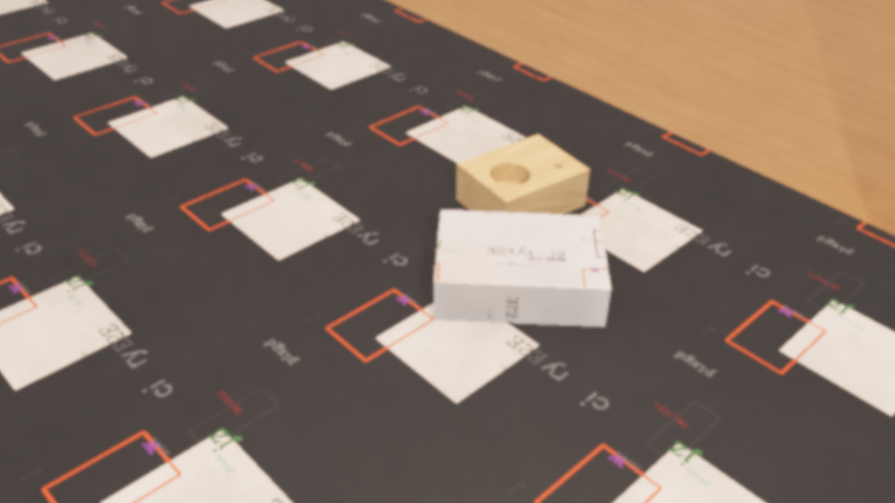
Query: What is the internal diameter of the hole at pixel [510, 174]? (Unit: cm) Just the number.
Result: 3
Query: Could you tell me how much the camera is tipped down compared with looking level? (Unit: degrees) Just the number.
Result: 38
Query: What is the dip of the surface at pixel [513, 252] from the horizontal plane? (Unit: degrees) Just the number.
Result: 0
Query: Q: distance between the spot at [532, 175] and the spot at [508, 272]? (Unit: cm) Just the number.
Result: 11
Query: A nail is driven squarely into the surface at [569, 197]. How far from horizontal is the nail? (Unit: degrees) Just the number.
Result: 0
